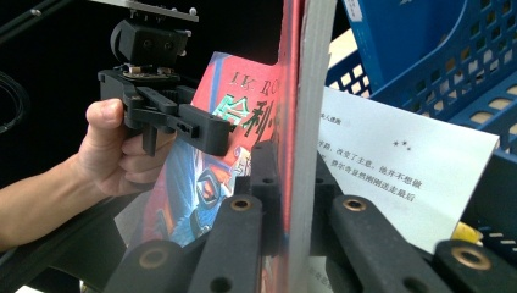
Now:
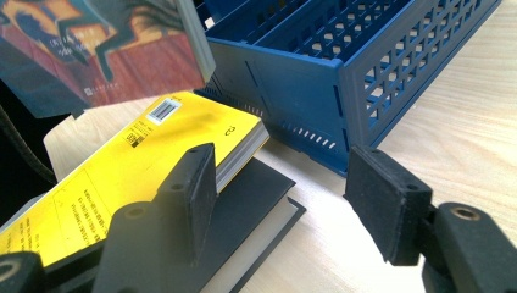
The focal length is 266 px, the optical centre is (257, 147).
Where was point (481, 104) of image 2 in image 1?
out of view
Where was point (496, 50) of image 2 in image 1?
out of view
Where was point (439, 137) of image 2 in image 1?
out of view
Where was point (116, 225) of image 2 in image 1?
on the gripper
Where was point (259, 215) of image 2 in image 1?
out of view
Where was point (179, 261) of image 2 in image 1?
on the gripper
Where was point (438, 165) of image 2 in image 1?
out of view
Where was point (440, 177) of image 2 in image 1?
out of view
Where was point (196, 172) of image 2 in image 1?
on the gripper
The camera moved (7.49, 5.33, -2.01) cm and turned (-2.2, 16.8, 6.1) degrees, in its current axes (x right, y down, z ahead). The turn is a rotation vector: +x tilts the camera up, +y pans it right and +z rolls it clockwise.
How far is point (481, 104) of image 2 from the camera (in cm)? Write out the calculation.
Same point in image 1: out of view, so can't triangulate
Estimated depth ~ 20.1 cm
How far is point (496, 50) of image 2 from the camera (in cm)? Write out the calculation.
Same point in image 1: out of view, so can't triangulate
Estimated depth ~ 22.9 cm
